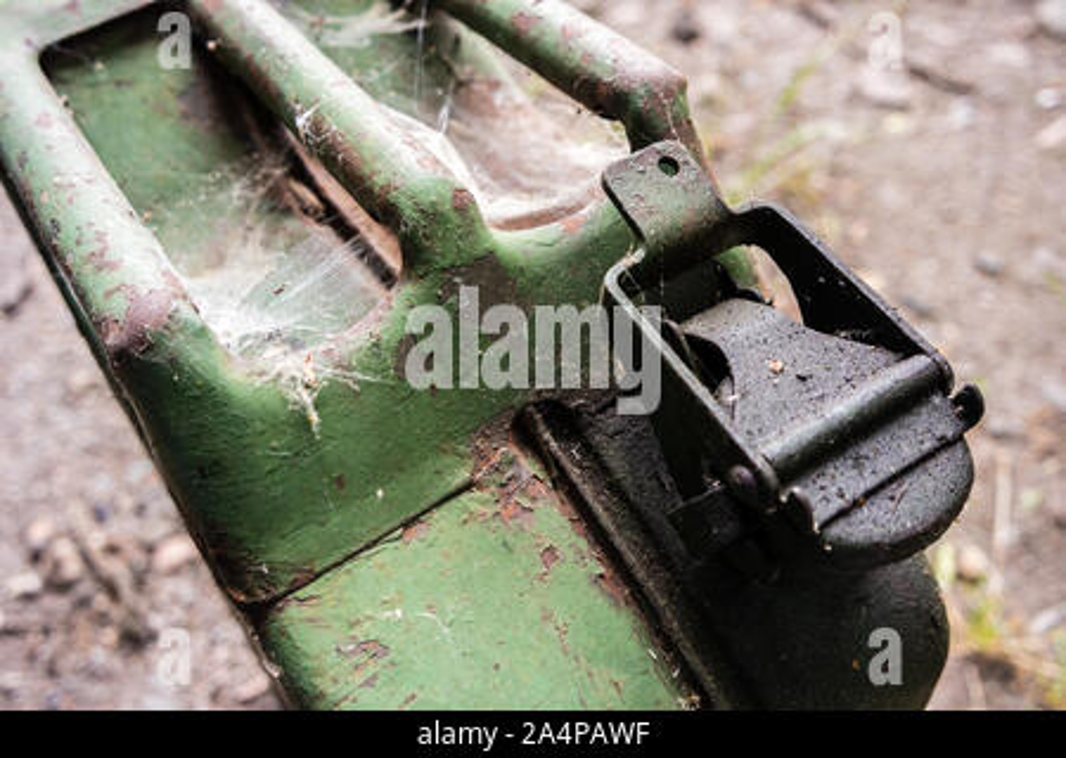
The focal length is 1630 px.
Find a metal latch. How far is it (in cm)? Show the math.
Position in the image: (785, 380)
Endpoints: (614, 166), (913, 550)
Size in the image = sqrt((913 - 614)^2 + (550 - 166)^2) = 487 px
Actual size ≈ 9.5 cm
Depth = focal length * actual size / size in the image = 1630 * 9.5 / 487 = 31.8 cm
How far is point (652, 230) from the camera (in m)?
0.333
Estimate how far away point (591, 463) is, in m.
0.351
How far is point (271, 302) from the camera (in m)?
0.377
